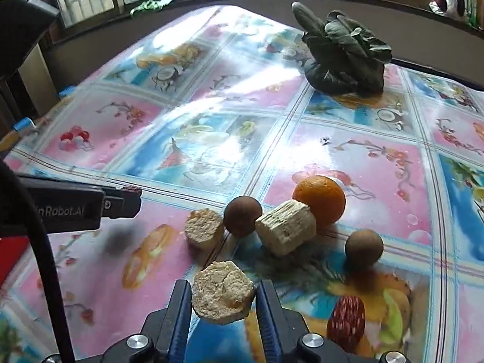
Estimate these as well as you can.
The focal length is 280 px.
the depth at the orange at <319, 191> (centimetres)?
about 15.5 centimetres
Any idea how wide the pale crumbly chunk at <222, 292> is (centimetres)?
about 2.7 centimetres
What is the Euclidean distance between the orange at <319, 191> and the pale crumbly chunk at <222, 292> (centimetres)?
about 8.5 centimetres
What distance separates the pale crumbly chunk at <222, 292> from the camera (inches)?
about 4.6 inches
